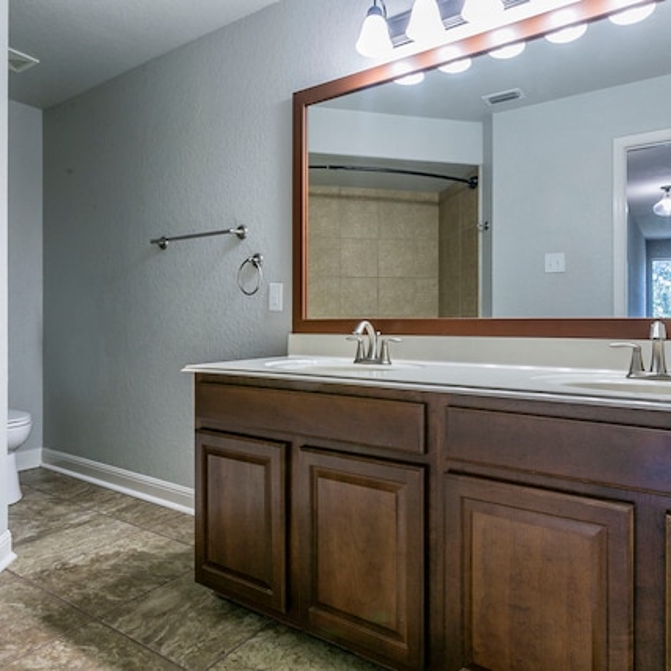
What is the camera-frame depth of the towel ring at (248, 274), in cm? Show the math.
Edges: (251, 254), (250, 296)
Physical span across the line of sight ≈ 18.2 cm
Span in pixels = √((251 - 250)² + (296 - 254)²) = 42 px
Focal length ≈ 510 px
Depth = focal length × physical span / span in pixels = 510 × 18.2 / 42 = 221.0 cm
